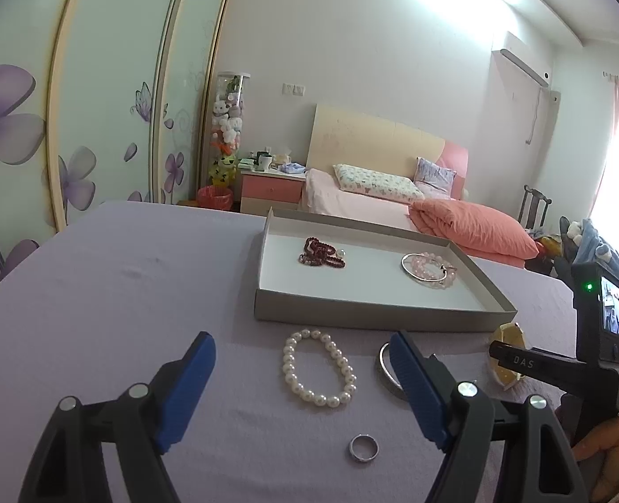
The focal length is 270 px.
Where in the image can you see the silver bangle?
[382, 368]

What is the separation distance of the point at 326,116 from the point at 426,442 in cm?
219.2

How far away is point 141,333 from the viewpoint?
0.637 ft

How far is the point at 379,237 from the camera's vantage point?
0.437 metres

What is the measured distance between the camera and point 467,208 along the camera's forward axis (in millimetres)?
1292

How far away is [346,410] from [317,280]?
0.165m

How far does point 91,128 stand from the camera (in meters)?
0.671

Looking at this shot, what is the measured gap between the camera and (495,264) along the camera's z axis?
0.503 m

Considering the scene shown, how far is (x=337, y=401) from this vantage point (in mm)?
175

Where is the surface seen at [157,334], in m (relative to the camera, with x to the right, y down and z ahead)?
(-0.129, 0.069, 0.199)

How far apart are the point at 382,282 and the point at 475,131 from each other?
8.668 ft

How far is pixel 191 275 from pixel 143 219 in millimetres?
182

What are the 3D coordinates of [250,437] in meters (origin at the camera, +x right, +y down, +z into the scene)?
(-0.038, 0.119, 0.143)

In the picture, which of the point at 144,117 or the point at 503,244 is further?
the point at 503,244

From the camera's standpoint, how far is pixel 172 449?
0.120 meters

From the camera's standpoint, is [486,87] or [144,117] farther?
[486,87]

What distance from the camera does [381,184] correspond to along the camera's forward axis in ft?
6.065
